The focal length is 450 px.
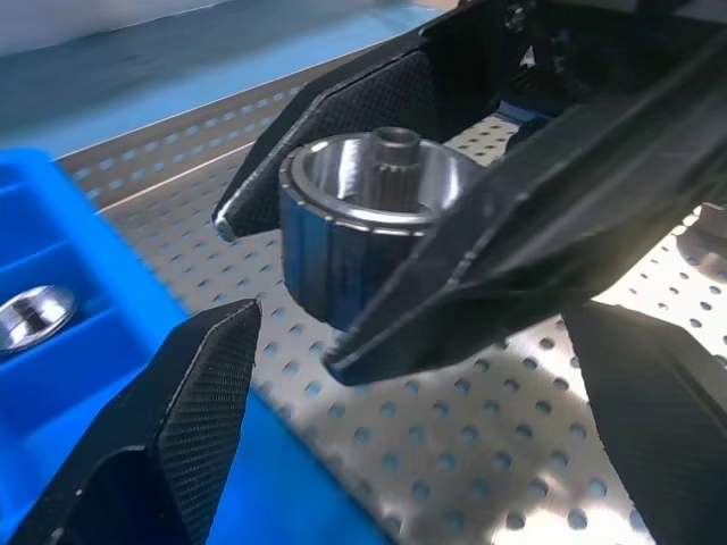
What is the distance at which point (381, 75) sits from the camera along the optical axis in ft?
0.307

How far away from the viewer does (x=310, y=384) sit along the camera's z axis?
19.5cm

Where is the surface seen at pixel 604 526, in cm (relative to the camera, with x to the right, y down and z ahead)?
(8.2, 8.5, 15.0)

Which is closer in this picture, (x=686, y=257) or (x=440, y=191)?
(x=440, y=191)

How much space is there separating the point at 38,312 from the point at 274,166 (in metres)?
0.162

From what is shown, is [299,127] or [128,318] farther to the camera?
[128,318]

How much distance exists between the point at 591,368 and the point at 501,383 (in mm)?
107

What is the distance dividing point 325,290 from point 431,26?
65 millimetres

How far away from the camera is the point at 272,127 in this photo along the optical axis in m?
0.096

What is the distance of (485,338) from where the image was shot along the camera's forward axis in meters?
0.063

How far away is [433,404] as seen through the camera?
0.612 ft

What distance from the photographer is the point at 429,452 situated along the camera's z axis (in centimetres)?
17.1

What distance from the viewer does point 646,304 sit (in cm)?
22.3

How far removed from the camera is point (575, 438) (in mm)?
173

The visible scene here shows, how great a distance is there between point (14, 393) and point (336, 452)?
11.8 cm

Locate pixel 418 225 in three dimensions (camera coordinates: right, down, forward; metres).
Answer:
(0.009, -0.008, 0.071)

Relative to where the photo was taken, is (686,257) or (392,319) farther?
(686,257)

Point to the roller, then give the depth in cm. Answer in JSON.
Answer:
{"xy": [374, 226], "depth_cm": 7.2}
